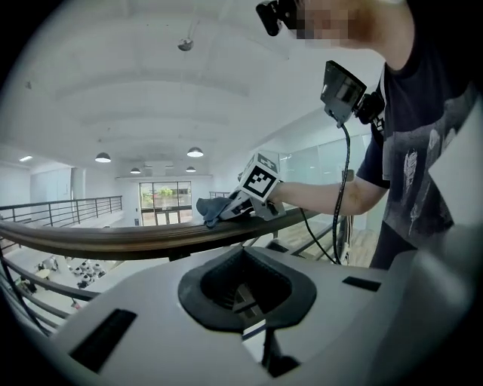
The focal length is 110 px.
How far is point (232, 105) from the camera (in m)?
2.685
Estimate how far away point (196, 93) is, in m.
2.092
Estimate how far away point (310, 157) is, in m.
3.136
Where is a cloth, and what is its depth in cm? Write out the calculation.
Pixel: (215, 207)
Endpoints: (199, 198), (219, 213)
Size in the image = sqrt((219 - 199)^2 + (213 - 198)^2) = 25 px
True size ≈ 7.2 cm
Distance from the camera = focal length * true size / size in the image = 110 * 7.2 / 25 = 31.7 cm
